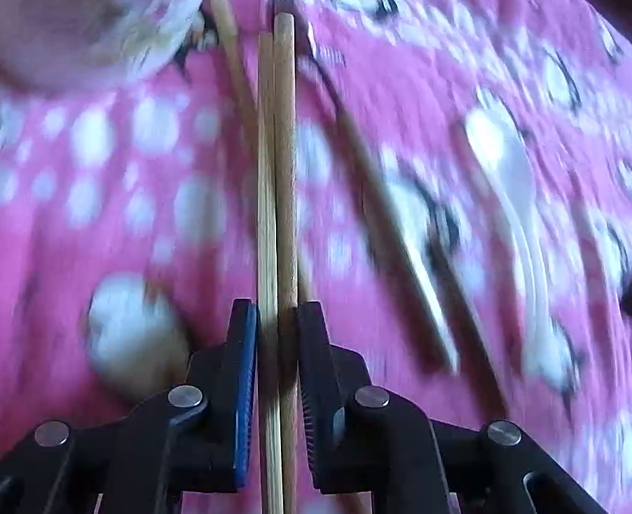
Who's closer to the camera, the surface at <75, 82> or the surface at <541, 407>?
The surface at <75, 82>.
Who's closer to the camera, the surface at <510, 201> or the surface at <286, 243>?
The surface at <286, 243>.
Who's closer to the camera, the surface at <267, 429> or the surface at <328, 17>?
The surface at <267, 429>.
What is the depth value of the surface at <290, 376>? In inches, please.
~4.6 inches.
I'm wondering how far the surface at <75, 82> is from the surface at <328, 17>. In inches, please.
~5.3 inches.
